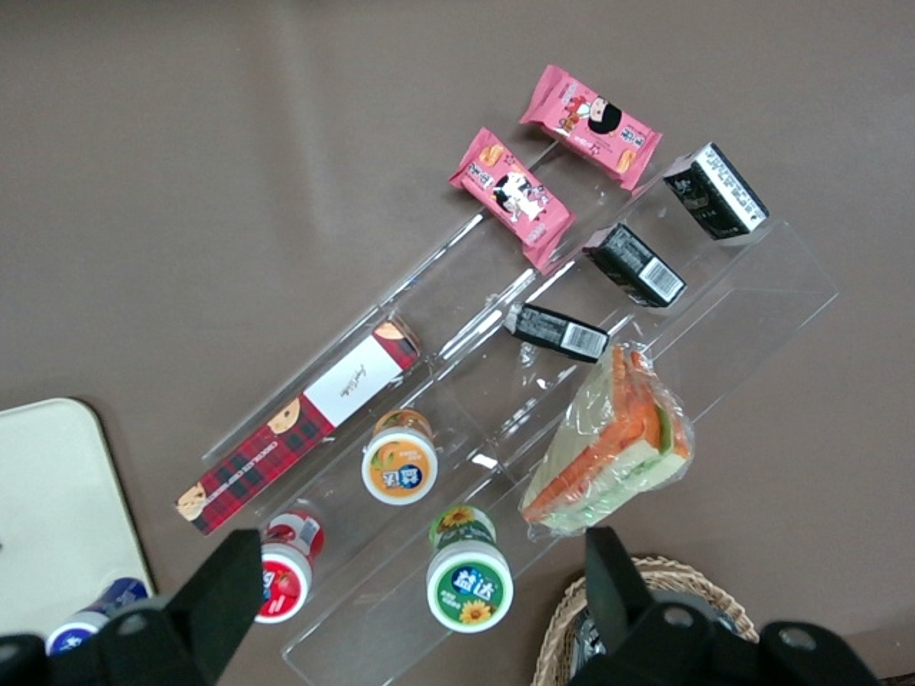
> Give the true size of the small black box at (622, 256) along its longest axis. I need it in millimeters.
Approx. 78 mm.
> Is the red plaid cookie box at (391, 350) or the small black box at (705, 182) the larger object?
The red plaid cookie box.
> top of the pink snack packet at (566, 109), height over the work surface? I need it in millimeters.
Approx. 66 mm.
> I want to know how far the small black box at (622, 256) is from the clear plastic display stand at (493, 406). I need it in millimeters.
Approx. 220 mm.
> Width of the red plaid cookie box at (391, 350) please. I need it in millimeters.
Approx. 41 mm.
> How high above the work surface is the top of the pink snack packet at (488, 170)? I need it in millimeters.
Approx. 66 mm.
